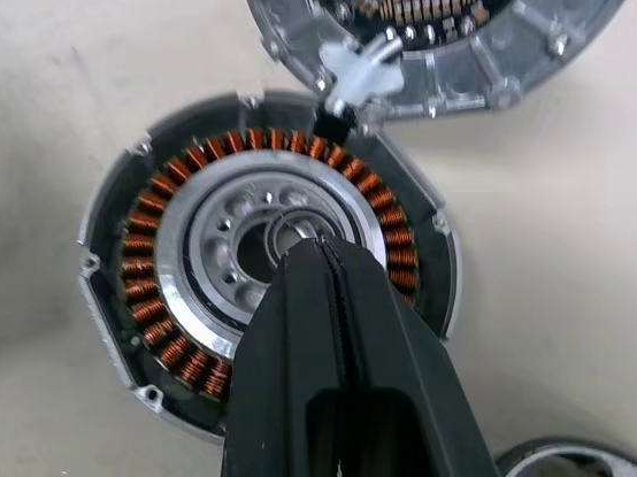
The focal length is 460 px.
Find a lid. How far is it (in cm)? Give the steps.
Pixel: (491, 6)
Edge pixels: (256, 22), (606, 22)
Span in pixels = 606 - 256 = 350 px
Actual span ≈ 8.3 cm
Distance from the camera = focal length · actual span / span in pixels = 460 · 8.3 / 350 = 10.9 cm
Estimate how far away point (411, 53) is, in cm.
11.8
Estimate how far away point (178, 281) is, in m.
0.112
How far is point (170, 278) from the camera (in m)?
0.112
